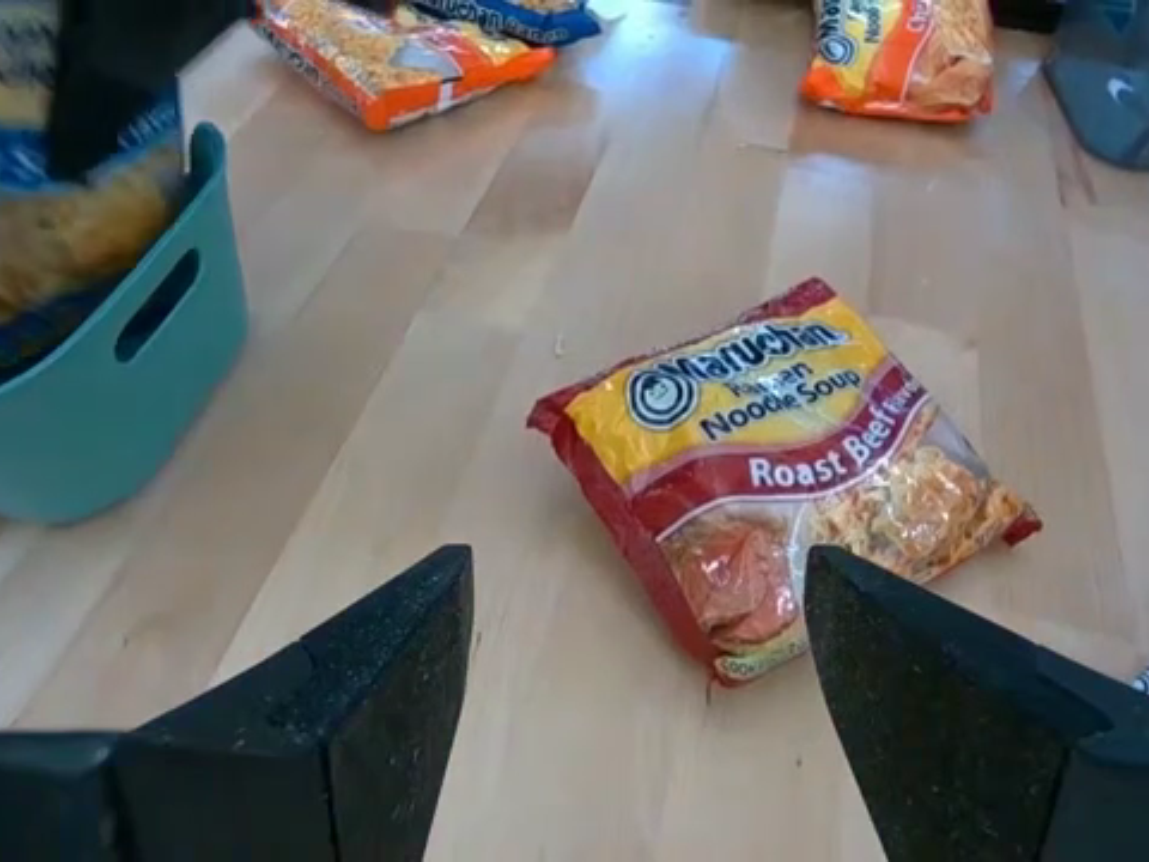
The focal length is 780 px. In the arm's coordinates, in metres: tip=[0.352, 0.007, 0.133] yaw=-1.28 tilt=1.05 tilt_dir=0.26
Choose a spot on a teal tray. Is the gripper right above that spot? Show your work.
Teal tray: at (49, 446)
Spot straight below the gripper: (569, 831)
Offset right in the picture ≈ -0.162 m
Offset up in the picture ≈ 0.091 m
Picture right, in the arm's axes = (cos(yaw), sin(yaw)) = (cos(-1.28), sin(-1.28)) = (0.287, -0.958)
Picture up, in the arm's axes = (-sin(yaw), cos(yaw)) = (0.958, 0.287)
Move = offset right * picture right + offset up * picture up = -0.162 * (0.287, -0.958) + 0.091 * (0.958, 0.287) = (0.041, 0.181) m
Goal = tip + move = (0.352, 0.007) + (0.041, 0.181) = (0.393, 0.188) m
Length of the move = sqrt(0.041^2 + 0.181^2) = 0.186 m
Lined up (within 0.02 m)? 0.186 >= 0.02, so no
